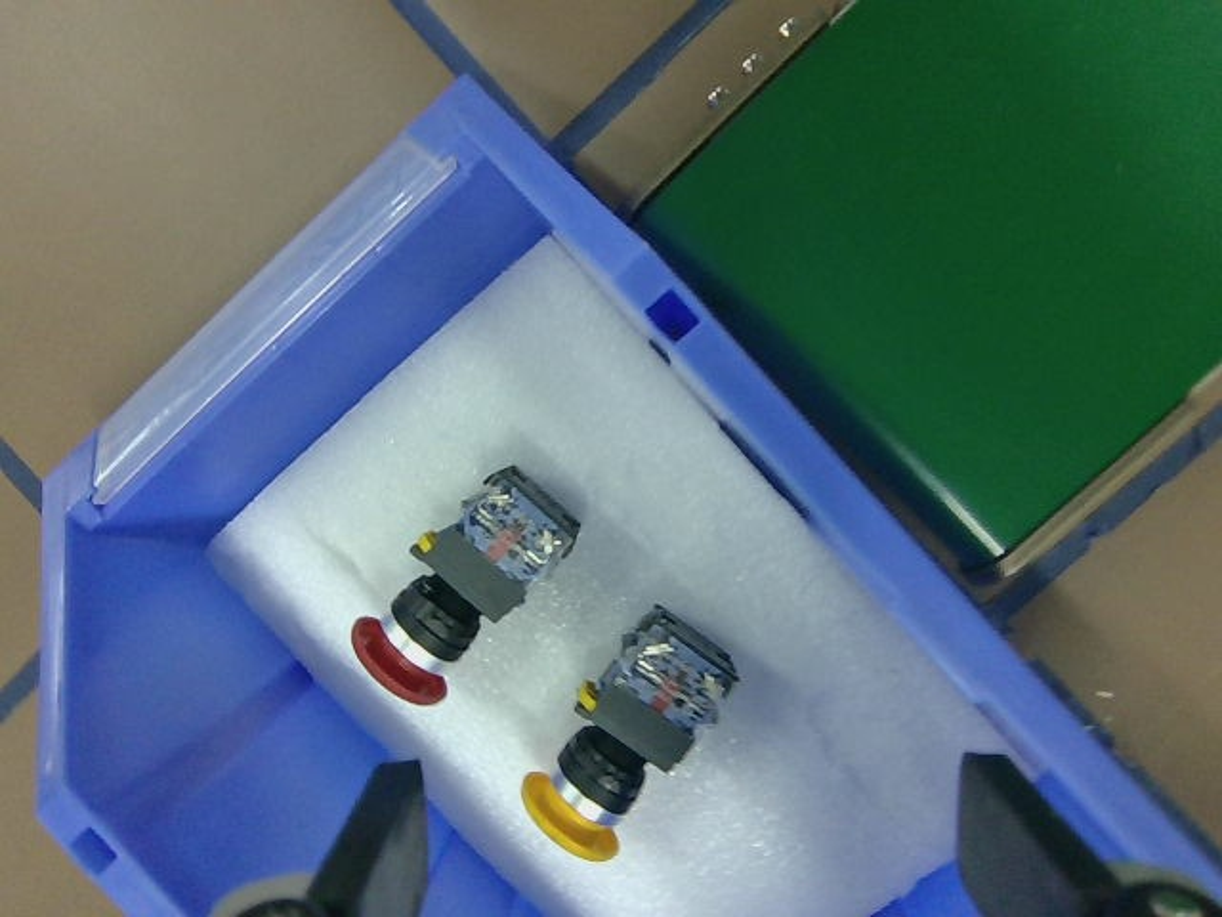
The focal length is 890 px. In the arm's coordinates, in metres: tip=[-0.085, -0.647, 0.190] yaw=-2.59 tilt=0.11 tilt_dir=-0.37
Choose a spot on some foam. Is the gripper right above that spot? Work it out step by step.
Foam: pixel (808, 807)
Going straight down, the gripper lands at: (683, 612)
Offset right in the image ≈ 0.043 m
Offset up in the image ≈ -0.071 m
Image right, in the arm's axes = (cos(yaw), sin(yaw)) = (cos(-2.59), sin(-2.59)) = (-0.852, -0.524)
Image up, in the arm's axes = (-sin(yaw), cos(yaw)) = (0.524, -0.852)
Move = offset right · image right + offset up · image up = 0.043 · (-0.852, -0.524) + (-0.071) · (0.524, -0.852) = (-0.074, 0.038) m
New position = tip + move = (-0.085, -0.647) + (-0.074, 0.038) = (-0.159, -0.609) m
Length of the move = √((-0.074)² + 0.038²) = 0.083 m
Lined up (within 0.02 m)? 0.083 ≥ 0.02, so no
